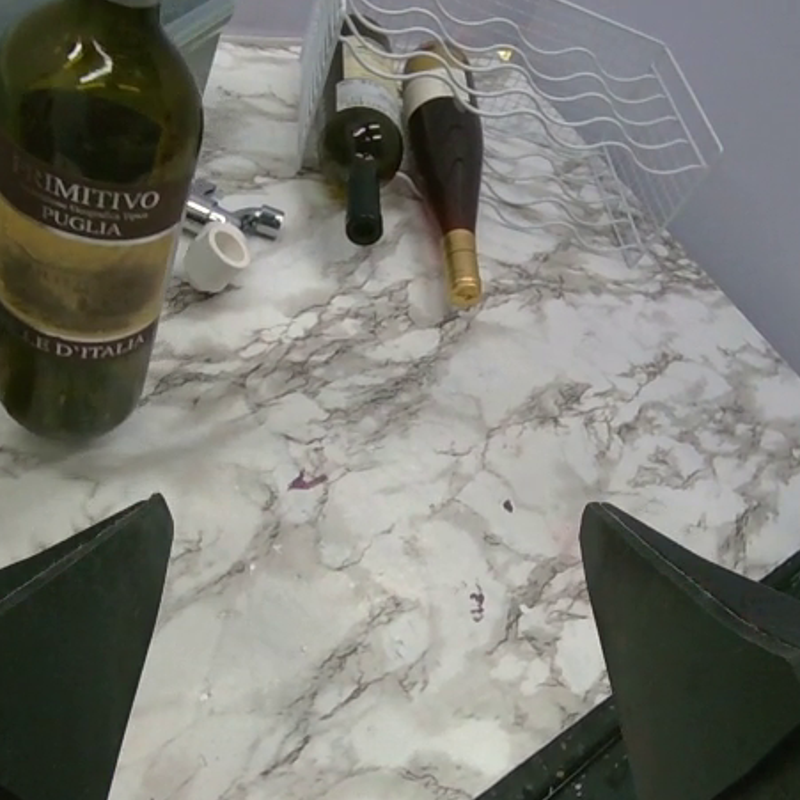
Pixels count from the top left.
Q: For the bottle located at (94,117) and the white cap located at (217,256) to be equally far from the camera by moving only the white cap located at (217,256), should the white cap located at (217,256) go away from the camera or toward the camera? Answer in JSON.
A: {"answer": "toward the camera"}
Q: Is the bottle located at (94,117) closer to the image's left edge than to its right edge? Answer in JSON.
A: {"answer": "yes"}
